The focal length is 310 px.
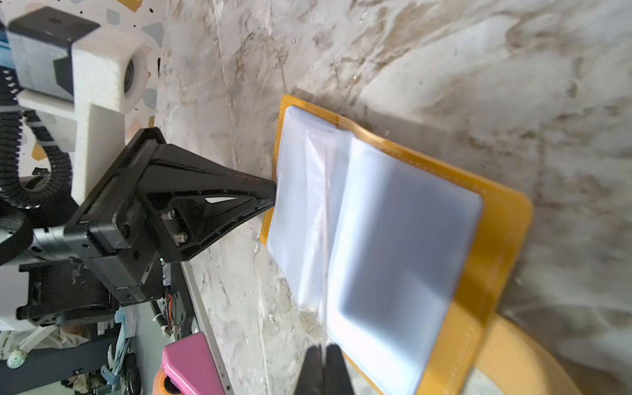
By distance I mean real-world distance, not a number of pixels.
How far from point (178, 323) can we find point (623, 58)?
47.5 centimetres

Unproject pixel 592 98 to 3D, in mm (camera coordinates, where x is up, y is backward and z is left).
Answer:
(26, -84, -78)

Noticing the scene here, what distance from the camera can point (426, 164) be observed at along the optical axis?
0.384ft

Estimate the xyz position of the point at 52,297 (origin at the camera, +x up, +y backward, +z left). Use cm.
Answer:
(-10.1, -34.9, 28.6)

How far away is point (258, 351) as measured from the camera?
0.819 ft

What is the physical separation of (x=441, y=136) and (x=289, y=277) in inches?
4.73

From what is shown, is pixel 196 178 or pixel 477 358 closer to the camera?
pixel 477 358

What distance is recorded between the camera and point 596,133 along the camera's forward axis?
0.275 ft

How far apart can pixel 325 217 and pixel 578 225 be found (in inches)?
3.99

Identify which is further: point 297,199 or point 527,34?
point 297,199

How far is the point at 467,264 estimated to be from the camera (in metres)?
0.106

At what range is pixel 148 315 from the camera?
2.017 ft

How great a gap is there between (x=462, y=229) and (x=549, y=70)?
0.175 feet

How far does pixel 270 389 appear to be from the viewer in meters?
0.235

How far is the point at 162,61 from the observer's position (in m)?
0.507

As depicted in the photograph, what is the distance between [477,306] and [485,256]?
17 millimetres

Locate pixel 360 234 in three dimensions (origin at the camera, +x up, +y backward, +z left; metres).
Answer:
(-0.016, -0.143, -0.021)

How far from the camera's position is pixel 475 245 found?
0.342 ft

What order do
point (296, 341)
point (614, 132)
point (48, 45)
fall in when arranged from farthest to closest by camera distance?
point (296, 341) > point (48, 45) > point (614, 132)

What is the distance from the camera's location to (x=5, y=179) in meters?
0.170

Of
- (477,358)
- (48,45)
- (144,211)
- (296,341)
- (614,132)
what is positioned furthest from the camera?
(296,341)

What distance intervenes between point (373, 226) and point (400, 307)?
33mm

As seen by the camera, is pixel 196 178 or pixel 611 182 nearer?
pixel 611 182
